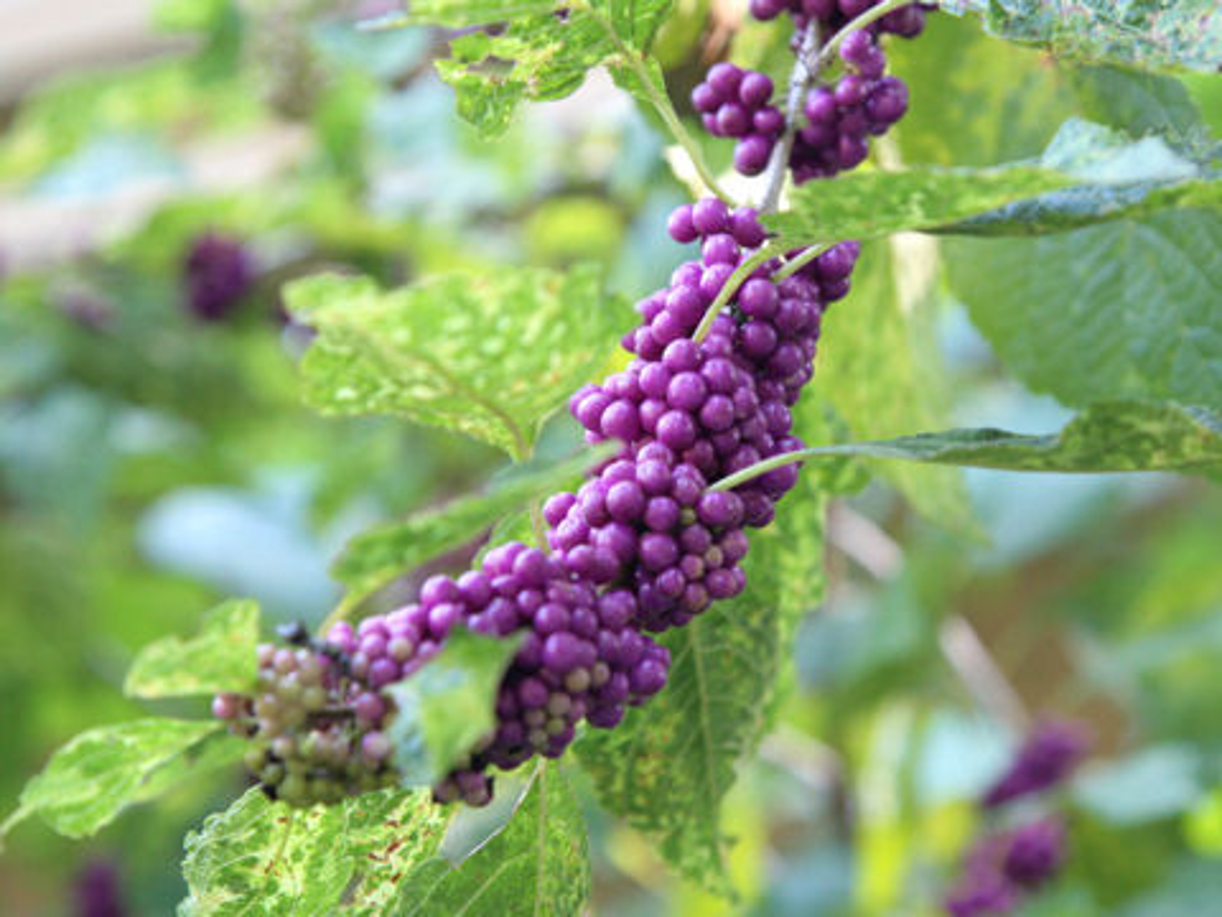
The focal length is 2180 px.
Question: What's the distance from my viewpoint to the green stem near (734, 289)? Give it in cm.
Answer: 24.2 cm

